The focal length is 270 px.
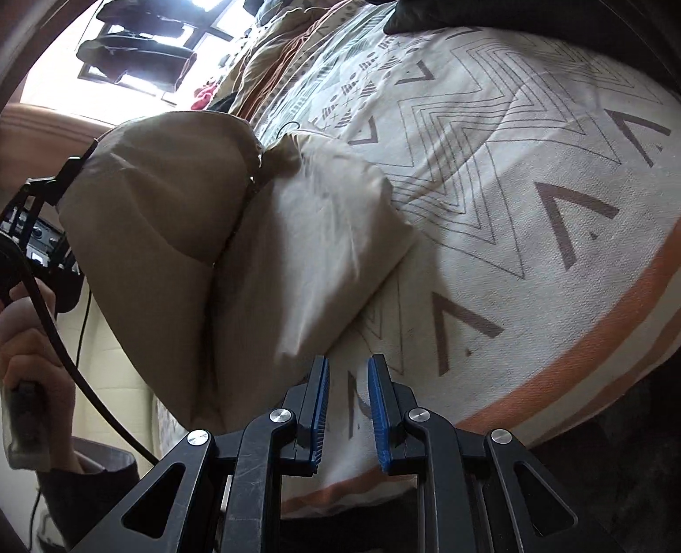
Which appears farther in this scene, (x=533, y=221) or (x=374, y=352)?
(x=374, y=352)

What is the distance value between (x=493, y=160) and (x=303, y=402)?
14.3 centimetres

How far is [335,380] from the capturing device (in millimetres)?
154

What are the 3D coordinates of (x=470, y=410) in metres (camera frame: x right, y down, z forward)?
(0.055, 0.056, 0.096)

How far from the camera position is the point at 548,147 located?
0.091 metres

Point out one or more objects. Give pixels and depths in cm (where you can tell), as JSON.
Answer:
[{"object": "bedspread", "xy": [519, 211], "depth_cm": 10.1}, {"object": "black cloth", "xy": [431, 13]}]

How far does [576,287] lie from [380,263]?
97 mm

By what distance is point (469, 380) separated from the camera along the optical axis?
0.331 ft

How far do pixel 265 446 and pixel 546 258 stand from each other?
0.395ft

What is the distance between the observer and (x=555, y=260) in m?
0.084

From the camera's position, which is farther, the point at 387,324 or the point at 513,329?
the point at 387,324

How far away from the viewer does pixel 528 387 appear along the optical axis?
0.081m

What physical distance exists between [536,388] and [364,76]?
34.6 cm

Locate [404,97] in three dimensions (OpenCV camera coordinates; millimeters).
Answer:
(52, -153, 190)

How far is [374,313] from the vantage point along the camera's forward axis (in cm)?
14.9

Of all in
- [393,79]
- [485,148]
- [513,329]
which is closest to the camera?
[513,329]

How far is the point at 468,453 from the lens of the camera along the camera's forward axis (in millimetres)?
58

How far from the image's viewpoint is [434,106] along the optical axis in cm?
16.0
